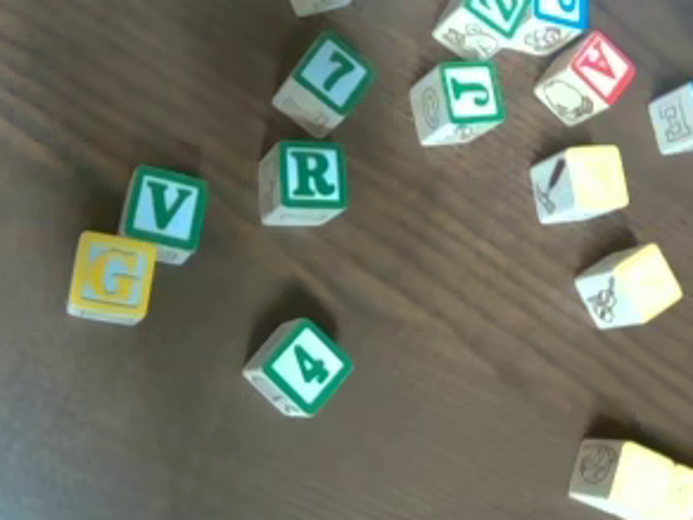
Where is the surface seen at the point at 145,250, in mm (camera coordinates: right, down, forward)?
(-79, -4, 296)

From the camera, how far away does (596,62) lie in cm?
39.7

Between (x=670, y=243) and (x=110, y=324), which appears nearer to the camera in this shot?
(x=110, y=324)

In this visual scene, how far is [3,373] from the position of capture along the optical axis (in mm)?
294

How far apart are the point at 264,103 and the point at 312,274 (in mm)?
82

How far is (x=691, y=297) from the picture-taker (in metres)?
0.433

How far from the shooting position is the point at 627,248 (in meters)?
0.423

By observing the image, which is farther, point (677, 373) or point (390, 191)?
point (677, 373)

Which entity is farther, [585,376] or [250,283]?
[585,376]

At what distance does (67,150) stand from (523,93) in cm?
23.2

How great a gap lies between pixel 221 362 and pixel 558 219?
18.4 cm

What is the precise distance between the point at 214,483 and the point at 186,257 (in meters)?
0.097

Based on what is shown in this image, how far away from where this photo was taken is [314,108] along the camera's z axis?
344 mm

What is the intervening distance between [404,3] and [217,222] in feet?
0.496

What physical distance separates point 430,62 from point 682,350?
19.9 cm

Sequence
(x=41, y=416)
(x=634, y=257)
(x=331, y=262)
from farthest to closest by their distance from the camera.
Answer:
1. (x=634, y=257)
2. (x=331, y=262)
3. (x=41, y=416)

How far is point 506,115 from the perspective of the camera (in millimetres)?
410

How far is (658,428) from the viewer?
41.1cm

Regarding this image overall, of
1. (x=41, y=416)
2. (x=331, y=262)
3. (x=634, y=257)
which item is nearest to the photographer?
(x=41, y=416)

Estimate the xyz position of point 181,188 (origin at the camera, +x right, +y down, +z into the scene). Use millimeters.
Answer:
(-67, -28, 306)

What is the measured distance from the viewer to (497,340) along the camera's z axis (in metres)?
0.384

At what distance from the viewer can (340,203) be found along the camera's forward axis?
33.1cm

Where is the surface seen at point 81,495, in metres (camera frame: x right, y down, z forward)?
(-0.108, 0.095, 0.298)
